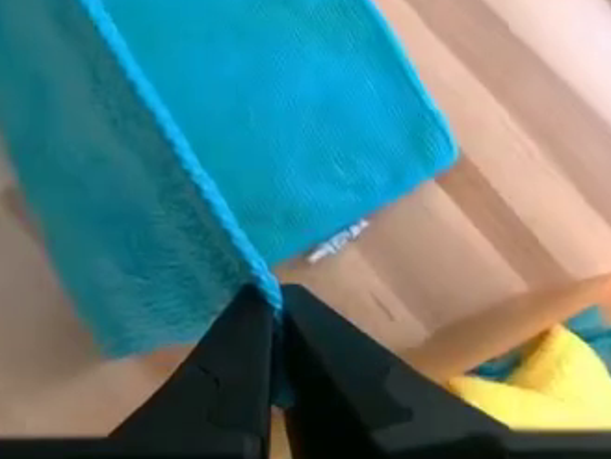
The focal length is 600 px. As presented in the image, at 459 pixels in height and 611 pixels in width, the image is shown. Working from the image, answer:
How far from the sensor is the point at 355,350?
80mm

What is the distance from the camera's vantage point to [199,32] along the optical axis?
223 millimetres

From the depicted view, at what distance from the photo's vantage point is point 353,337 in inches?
3.31

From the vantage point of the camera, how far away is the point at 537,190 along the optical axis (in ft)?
0.857

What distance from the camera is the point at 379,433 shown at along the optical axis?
0.197 ft

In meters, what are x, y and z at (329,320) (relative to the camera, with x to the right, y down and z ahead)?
(0.003, 0.013, 0.090)

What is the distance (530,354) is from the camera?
0.194 meters

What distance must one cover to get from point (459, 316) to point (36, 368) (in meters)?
0.162

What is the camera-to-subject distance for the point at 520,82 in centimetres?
26.4

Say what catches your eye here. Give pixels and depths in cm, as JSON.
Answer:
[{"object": "small white tag", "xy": [338, 244], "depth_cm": 23.7}]

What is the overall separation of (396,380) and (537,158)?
213 mm

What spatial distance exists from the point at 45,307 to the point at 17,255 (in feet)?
0.070

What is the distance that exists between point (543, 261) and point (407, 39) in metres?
0.105

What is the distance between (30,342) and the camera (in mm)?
204

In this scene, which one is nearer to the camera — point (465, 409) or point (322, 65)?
point (465, 409)

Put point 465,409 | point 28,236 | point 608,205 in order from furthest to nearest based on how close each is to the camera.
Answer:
point 608,205 → point 28,236 → point 465,409

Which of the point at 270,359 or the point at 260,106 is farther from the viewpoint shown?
the point at 260,106

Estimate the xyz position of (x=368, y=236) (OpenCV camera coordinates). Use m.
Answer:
(0.023, 0.003, 0.241)
